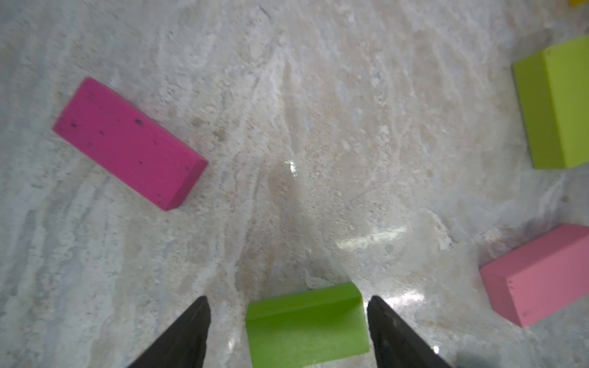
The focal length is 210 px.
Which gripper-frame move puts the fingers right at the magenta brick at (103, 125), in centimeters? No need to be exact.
8 centimeters to the left, 7 centimeters up, 3 centimeters forward
